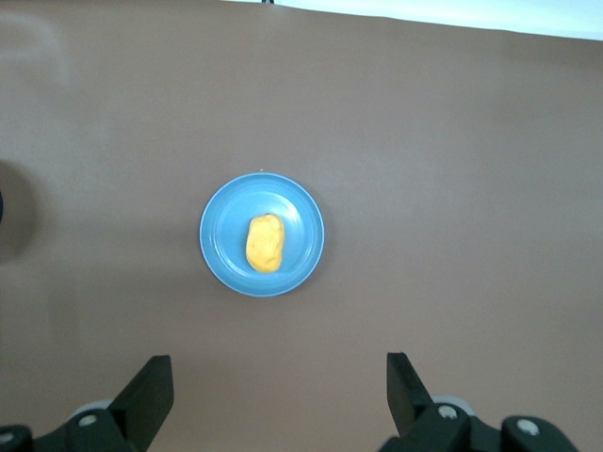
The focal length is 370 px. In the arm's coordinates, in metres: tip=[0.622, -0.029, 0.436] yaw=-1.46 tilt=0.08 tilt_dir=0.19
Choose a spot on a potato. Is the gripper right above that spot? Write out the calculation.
Potato: pixel (266, 243)
Where the gripper would land: (296, 253)
Gap right in the picture ≈ -0.044 m
Gap up in the picture ≈ 0.021 m
Picture right, in the arm's axes = (cos(yaw), sin(yaw)) = (cos(-1.46), sin(-1.46)) = (0.111, -0.994)
Picture up, in the arm's axes = (-sin(yaw), cos(yaw)) = (0.994, 0.111)
Move = gap right × picture right + gap up × picture up = -0.044 × (0.111, -0.994) + 0.021 × (0.994, 0.111) = (0.016, 0.046) m
Target = tip + move = (0.622, -0.029) + (0.016, 0.046) = (0.638, 0.017) m
Length of the move = √(0.016² + 0.046²) = 0.049 m
Lined up (within 0.02 m)? 0.049 ≥ 0.02, so no
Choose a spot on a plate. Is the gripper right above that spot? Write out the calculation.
Plate: pixel (221, 236)
Where the gripper would land: (296, 253)
Gap right in the picture ≈ -0.119 m
Gap up in the picture ≈ 0.029 m
Picture right, in the arm's axes = (cos(yaw), sin(yaw)) = (cos(-1.46), sin(-1.46)) = (0.111, -0.994)
Picture up, in the arm's axes = (-sin(yaw), cos(yaw)) = (0.994, 0.111)
Move = gap right × picture right + gap up × picture up = -0.119 × (0.111, -0.994) + 0.029 × (0.994, 0.111) = (0.016, 0.122) m
Target = tip + move = (0.622, -0.029) + (0.016, 0.122) = (0.638, 0.093) m
Length of the move = √(0.016² + 0.122²) = 0.123 m
Lined up (within 0.02 m)? 0.123 ≥ 0.02, so no
